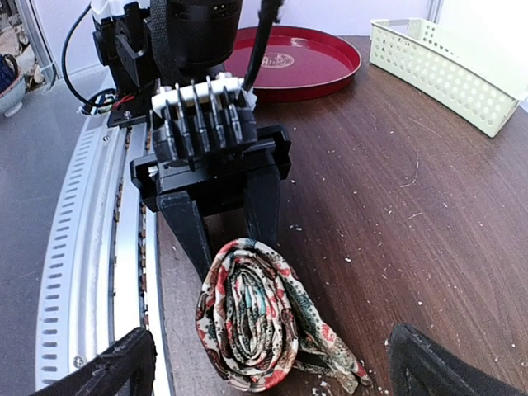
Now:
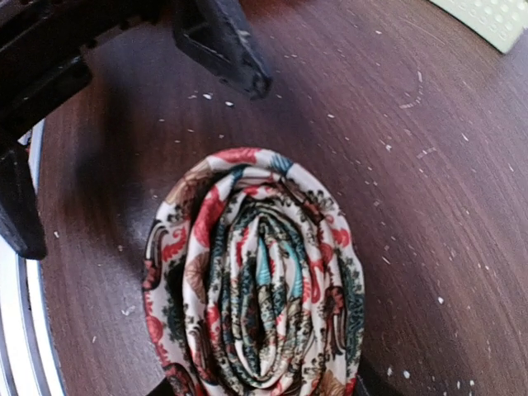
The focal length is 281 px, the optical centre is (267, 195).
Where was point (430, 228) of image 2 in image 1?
[413, 260]
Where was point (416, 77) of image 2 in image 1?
[414, 165]
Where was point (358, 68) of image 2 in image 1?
[374, 161]
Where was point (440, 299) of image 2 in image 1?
[420, 302]
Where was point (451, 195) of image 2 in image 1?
[430, 241]
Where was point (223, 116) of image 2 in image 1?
[289, 189]
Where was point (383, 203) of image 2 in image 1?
[383, 244]
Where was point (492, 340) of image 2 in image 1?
[461, 334]
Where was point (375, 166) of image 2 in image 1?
[380, 223]
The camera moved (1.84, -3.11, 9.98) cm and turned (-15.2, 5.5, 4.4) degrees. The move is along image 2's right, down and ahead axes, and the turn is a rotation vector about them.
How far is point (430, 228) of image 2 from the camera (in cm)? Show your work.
Match in image 1: (413, 260)
Lens distortion: too large to triangulate
Estimated depth ≈ 13.6 cm
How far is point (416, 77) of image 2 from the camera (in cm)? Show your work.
Match in image 1: (414, 165)
Lens distortion: too large to triangulate
Estimated depth ≈ 18.5 cm
